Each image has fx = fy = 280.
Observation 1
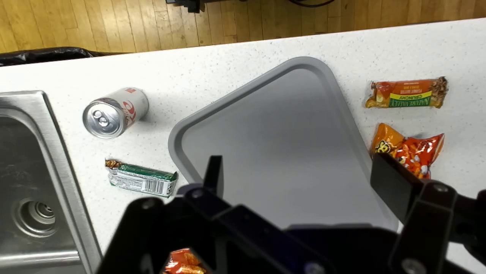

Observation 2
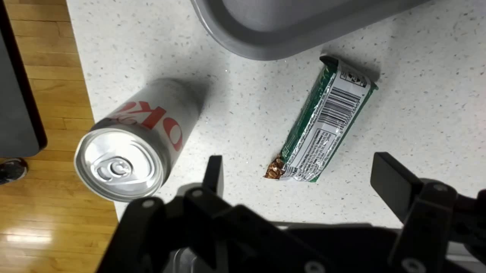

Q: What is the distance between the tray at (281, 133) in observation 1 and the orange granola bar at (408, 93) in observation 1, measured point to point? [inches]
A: 8.3
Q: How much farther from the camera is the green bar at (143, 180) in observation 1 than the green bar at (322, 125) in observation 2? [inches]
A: 10.0
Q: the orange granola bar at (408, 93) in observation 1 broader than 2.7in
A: no
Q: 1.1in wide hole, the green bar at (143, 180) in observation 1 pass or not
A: no
